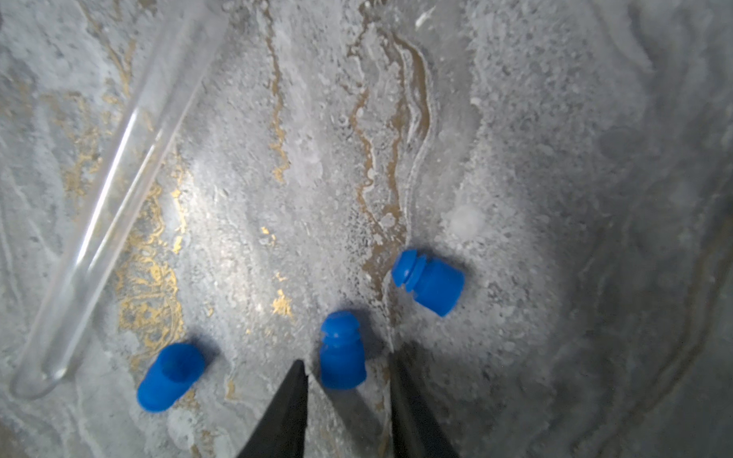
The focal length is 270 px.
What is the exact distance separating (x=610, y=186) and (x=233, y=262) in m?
0.14

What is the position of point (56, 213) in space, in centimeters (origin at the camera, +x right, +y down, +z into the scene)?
(-11.7, -0.5, 9.4)

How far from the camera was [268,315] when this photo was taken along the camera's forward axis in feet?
0.33

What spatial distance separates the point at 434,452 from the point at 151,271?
4.26 inches

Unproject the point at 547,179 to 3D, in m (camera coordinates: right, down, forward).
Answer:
(0.063, -0.016, 0.097)

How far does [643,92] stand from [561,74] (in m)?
0.03

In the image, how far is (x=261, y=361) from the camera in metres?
0.10

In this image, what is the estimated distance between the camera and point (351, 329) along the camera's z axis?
9.3cm

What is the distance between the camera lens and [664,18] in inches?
3.65

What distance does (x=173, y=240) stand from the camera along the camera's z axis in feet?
0.32

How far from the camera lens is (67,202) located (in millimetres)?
94

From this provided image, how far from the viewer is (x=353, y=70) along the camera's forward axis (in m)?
0.09

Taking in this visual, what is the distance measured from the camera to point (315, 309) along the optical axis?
101mm

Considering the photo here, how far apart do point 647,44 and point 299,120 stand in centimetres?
11.8

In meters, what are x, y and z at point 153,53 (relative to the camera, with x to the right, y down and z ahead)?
(-0.074, -0.057, 0.089)

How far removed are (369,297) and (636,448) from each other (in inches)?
4.55

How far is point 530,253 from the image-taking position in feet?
0.33

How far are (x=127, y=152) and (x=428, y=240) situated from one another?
0.371 feet
